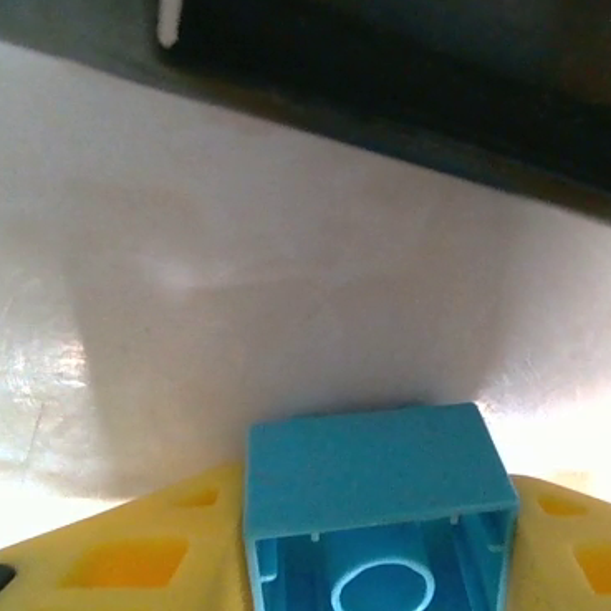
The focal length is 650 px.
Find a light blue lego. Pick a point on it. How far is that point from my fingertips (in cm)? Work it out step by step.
Where the fingertips would meet: pixel (382, 503), depth ~ 9.4 cm
Light blue lego: pixel (381, 512), depth ~ 7.2 cm
Forward = object depth - fingertip depth = 7.2 - 9.4 = -2.2 cm
Right of the fingertips ~ 0.0 cm
Down from the fingertips ~ -0.7 cm
Distance = sqrt(forward**2 + right**2 + down**2) = sqrt((-2.2)**2 + 0.0**2 + (-0.7)**2) = 2.3 cm
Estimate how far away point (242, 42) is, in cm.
7.0
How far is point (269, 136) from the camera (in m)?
0.076
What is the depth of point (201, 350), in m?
0.086
